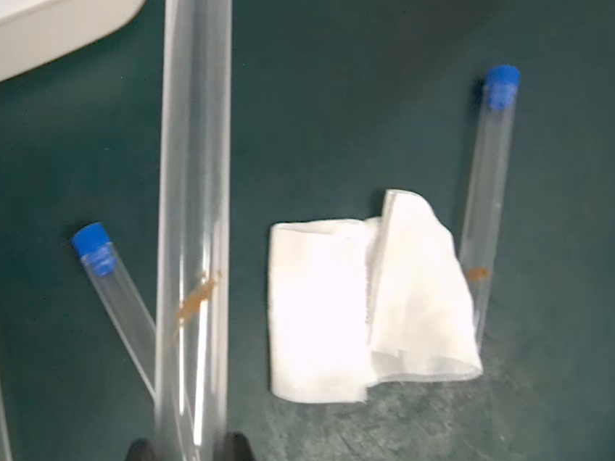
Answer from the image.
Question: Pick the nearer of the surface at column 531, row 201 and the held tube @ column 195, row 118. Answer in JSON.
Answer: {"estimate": "held tube @ column 195, row 118"}

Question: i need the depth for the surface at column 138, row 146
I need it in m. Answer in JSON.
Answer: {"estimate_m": 0.232}

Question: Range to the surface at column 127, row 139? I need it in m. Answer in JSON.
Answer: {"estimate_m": 0.230}

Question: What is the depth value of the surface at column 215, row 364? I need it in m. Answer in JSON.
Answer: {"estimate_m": 0.089}

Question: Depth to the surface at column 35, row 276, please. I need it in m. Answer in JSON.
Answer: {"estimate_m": 0.203}

